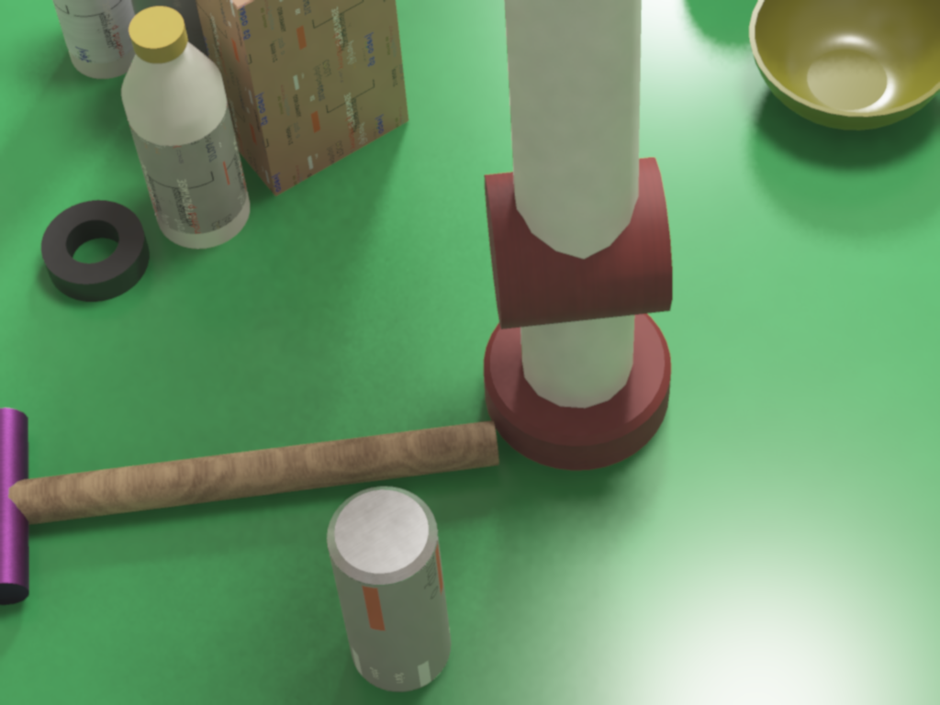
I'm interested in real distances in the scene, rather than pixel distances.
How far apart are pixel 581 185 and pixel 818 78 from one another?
36.9 cm

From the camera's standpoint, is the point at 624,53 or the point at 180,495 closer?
the point at 624,53

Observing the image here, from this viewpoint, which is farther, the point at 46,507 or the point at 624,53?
the point at 46,507

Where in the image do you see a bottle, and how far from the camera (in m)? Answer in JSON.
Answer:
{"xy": [184, 133], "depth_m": 1.160}

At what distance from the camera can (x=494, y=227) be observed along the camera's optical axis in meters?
1.02

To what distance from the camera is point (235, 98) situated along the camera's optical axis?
122.9 cm

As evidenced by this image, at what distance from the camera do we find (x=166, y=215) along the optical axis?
1230mm

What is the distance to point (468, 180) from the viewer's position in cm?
127.0

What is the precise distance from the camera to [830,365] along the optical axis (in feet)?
3.89

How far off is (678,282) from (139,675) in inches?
15.21

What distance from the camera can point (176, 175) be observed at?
119.1cm

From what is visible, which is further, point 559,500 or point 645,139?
point 645,139

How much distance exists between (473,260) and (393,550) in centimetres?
29.6

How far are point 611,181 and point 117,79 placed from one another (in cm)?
46.0

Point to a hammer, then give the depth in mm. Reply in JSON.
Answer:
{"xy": [210, 479], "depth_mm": 1137}

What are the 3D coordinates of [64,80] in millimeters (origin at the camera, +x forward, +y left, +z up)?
(1328, 260, 174)

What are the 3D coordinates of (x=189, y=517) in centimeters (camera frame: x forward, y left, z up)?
(115.1, 15.6, -9.2)

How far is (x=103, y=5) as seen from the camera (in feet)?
4.18

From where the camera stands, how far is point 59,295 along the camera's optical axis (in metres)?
1.24
